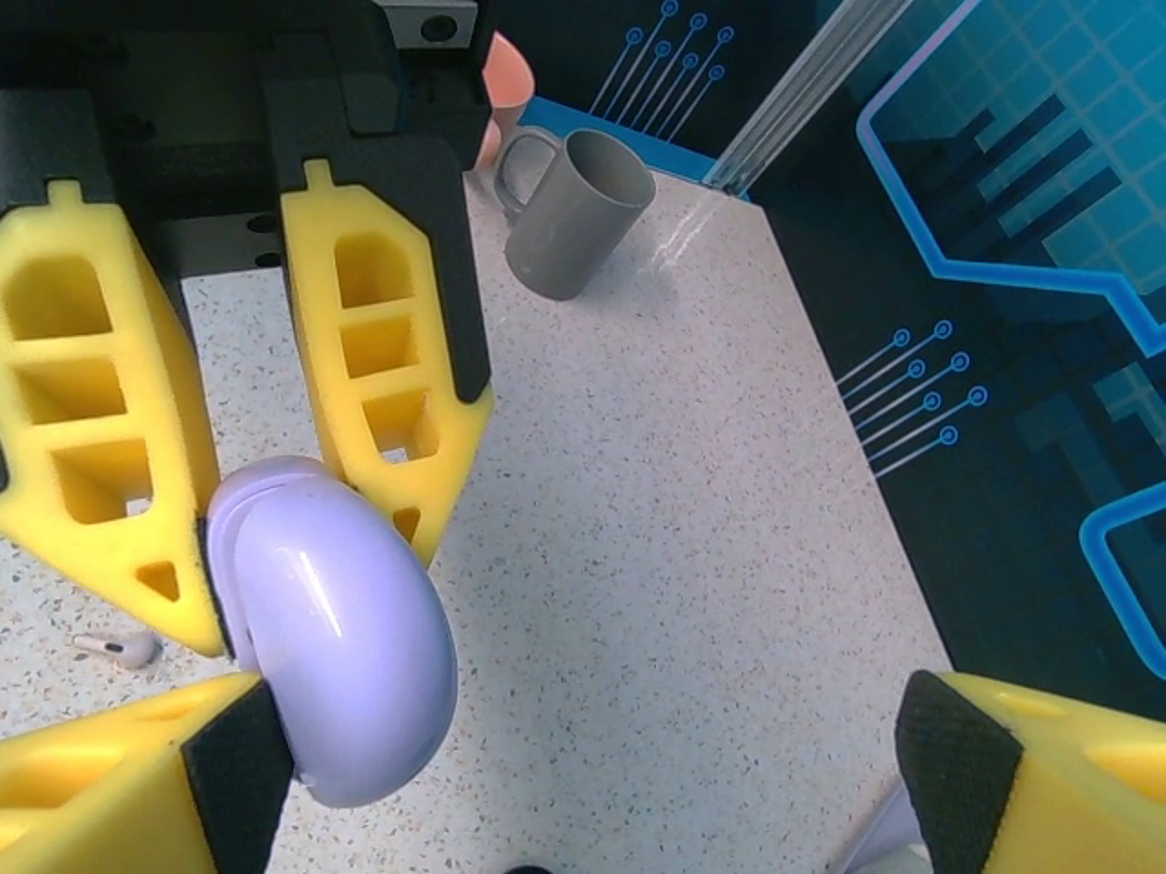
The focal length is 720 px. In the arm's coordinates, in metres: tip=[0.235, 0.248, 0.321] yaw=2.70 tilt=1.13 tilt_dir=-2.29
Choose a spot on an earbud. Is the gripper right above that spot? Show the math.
Earbud: pixel (135, 650)
Going straight down, the gripper lands at: (247, 861)
Offset right in the image ≈ -0.071 m
Offset up in the image ≈ 0.082 m
Image right, in the arm's axes = (cos(yaw), sin(yaw)) = (cos(2.70), sin(2.70)) = (-0.904, 0.427)
Image up, in the arm's axes = (-sin(yaw), cos(yaw)) = (-0.427, -0.904)
Move = offset right × image right + offset up × image up = -0.071 × (-0.904, 0.427) + 0.082 × (-0.427, -0.904) = (0.029, -0.104) m
Target = tip + move = (0.235, 0.248) + (0.029, -0.104) = (0.264, 0.144) m
Distance to move = √(0.029² + (-0.104)²) = 0.108 m
Lined up (within 0.02 m)? 0.108 ≥ 0.02, so no
